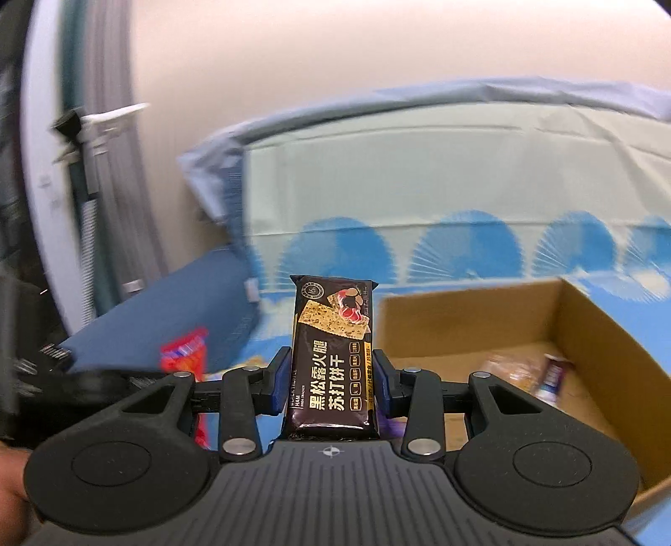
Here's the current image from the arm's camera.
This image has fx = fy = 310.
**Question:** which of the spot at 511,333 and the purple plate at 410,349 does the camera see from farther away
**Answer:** Not in the image

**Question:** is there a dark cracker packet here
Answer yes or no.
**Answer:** Yes

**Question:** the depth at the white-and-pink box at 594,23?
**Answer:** Not in view

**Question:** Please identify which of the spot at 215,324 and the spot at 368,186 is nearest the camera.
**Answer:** The spot at 215,324

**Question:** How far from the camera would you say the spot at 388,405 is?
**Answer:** 9.3 centimeters

